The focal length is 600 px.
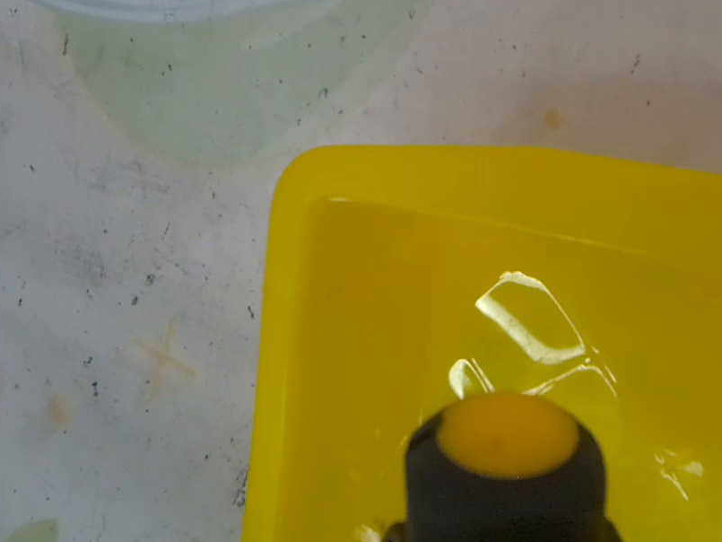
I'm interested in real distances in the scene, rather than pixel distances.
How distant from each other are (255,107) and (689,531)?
0.189 meters

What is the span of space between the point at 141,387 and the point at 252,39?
0.132 m

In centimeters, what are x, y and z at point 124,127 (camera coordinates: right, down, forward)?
(-8.8, -5.4, 25.9)

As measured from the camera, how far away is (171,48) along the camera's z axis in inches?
9.59

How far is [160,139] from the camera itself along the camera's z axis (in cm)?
25.0

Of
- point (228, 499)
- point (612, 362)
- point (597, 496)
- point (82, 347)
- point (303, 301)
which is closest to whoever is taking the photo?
point (597, 496)

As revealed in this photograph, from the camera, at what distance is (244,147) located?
0.230 meters

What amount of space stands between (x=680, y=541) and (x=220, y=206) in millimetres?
183

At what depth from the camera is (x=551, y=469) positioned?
7.0 cm

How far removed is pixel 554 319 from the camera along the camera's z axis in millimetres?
172

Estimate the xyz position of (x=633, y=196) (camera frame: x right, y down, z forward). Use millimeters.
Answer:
(47, -11, 95)

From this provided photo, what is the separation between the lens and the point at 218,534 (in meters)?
0.252

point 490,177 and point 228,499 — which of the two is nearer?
point 490,177

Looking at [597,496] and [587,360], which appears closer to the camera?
[597,496]

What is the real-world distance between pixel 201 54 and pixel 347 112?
0.216ft

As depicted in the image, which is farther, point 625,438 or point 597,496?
point 625,438

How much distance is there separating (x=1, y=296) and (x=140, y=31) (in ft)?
0.414

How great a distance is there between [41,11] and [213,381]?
0.162 meters

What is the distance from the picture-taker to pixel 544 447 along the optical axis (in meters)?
0.072

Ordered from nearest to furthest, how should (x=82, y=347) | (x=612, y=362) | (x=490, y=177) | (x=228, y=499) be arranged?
(x=490, y=177)
(x=612, y=362)
(x=228, y=499)
(x=82, y=347)

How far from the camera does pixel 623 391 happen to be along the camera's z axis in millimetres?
164

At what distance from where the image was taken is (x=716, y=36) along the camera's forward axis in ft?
0.469

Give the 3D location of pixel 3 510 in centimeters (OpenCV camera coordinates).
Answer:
(-14.6, 9.2, 31.4)
